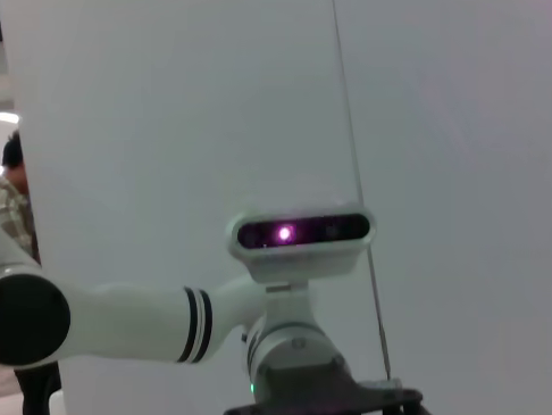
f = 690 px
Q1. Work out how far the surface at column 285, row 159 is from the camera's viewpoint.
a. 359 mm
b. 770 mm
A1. b.

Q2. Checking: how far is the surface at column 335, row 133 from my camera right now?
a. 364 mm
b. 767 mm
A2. b.

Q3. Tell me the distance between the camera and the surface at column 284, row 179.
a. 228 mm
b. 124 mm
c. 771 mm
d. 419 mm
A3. c.

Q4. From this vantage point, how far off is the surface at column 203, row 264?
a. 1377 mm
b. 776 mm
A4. b.

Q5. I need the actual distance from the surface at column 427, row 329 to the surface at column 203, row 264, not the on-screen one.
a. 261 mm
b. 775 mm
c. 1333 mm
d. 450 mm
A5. a.

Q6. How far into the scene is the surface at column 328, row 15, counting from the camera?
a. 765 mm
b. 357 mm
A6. a.

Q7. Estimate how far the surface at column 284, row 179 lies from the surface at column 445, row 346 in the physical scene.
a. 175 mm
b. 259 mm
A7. b.

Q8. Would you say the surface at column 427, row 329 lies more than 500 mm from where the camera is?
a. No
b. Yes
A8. b.

